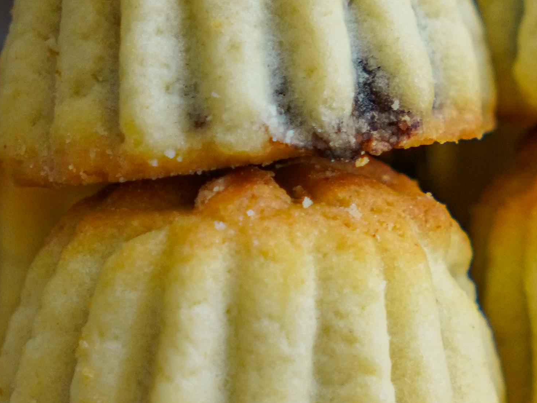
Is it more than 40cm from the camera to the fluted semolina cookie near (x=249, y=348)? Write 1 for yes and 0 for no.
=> 0
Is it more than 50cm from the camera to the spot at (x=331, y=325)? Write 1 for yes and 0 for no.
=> 0
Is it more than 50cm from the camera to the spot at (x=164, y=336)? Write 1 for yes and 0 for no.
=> 0
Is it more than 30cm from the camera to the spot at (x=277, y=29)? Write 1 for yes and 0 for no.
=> 0
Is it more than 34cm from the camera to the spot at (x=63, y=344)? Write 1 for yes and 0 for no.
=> 0
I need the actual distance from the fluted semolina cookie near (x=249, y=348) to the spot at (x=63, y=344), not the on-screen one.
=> I'd say 1.7cm.
